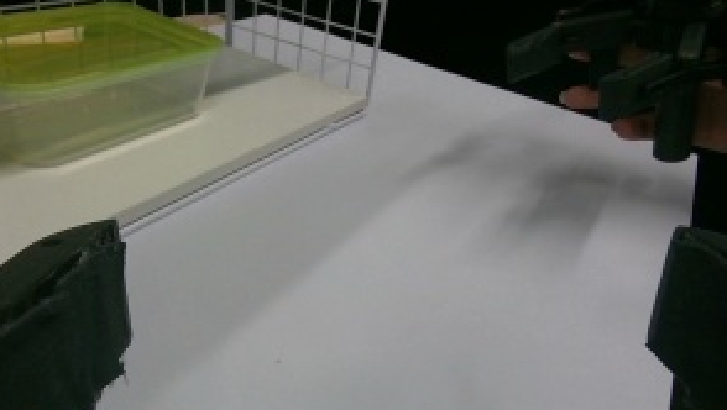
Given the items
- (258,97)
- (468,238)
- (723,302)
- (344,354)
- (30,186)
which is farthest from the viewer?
(258,97)

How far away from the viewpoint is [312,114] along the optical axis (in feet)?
1.306

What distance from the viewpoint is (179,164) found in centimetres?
30.6

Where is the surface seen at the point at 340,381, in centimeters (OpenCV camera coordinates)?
(-1.0, 7.1, 21.1)

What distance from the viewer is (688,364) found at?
0.271 ft

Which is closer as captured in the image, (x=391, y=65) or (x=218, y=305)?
(x=218, y=305)

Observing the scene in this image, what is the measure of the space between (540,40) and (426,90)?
18.8 cm

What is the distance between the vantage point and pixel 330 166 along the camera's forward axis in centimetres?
36.7

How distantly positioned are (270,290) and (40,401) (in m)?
0.190

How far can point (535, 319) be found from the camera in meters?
0.265

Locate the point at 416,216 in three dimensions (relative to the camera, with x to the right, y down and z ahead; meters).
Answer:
(0.032, 0.007, 0.329)

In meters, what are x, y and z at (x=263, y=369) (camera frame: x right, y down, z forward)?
(-0.040, 0.066, 0.210)

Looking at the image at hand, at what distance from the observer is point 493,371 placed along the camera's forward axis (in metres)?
0.230

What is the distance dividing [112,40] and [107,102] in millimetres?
93

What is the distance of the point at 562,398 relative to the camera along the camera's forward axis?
0.224 metres

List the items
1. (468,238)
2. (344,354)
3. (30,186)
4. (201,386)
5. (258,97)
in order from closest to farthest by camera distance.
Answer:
(201,386)
(344,354)
(30,186)
(468,238)
(258,97)

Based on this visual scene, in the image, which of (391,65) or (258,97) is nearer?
(258,97)

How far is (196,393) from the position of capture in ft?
0.639

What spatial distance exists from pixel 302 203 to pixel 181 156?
7.7 centimetres

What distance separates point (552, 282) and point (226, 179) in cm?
19.6

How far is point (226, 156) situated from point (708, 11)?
28.4 centimetres

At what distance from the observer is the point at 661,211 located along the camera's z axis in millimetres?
392

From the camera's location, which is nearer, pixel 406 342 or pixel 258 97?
pixel 406 342
